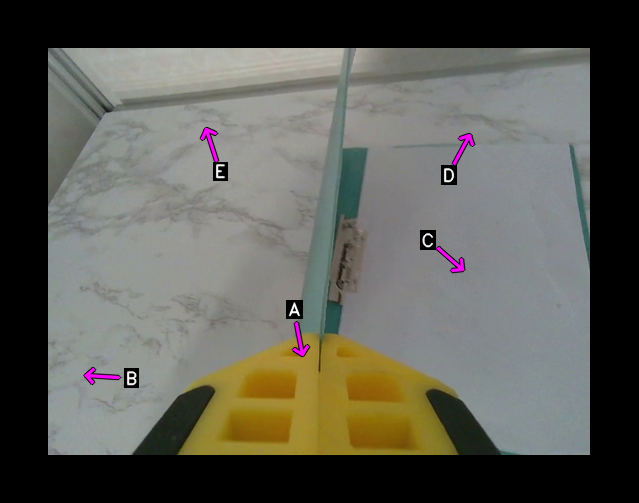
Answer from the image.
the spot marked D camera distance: 38.4 cm
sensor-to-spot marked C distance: 31.2 cm
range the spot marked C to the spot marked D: 17.4 cm
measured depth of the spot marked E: 50.2 cm
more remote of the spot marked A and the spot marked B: The spot marked B
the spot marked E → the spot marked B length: 36.0 cm
